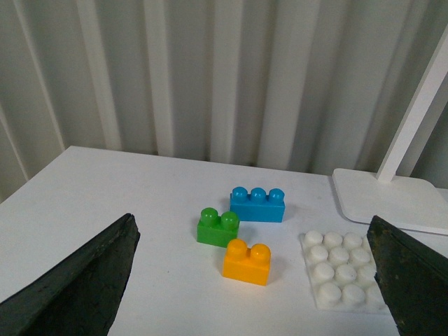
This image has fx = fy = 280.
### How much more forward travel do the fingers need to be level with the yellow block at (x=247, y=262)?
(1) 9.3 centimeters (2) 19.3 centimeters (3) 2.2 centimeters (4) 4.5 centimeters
(2) 19.3 centimeters

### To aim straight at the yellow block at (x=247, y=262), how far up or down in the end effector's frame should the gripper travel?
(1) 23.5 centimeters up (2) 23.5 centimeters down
(2) 23.5 centimeters down

